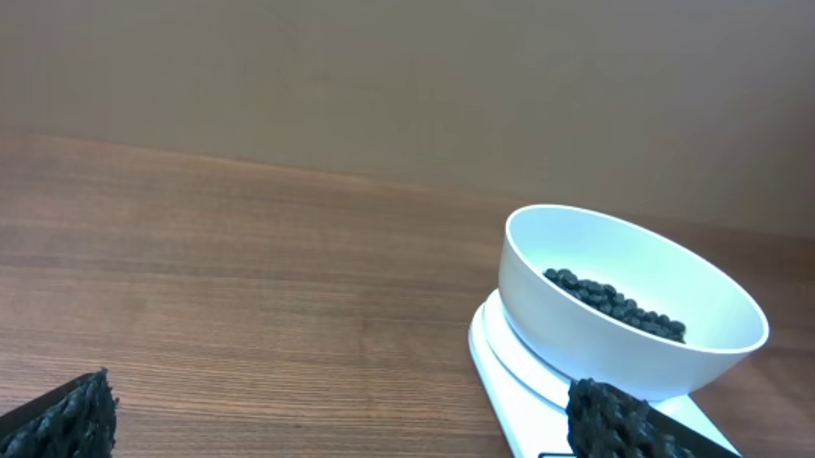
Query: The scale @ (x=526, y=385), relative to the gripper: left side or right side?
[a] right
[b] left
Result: a
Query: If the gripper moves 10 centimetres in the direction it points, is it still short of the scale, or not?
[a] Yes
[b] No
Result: a
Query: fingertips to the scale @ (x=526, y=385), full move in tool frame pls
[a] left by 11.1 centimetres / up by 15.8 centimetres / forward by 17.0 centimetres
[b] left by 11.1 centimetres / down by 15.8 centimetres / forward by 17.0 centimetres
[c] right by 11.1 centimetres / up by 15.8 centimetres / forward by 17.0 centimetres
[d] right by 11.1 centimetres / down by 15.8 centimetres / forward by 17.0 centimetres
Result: d
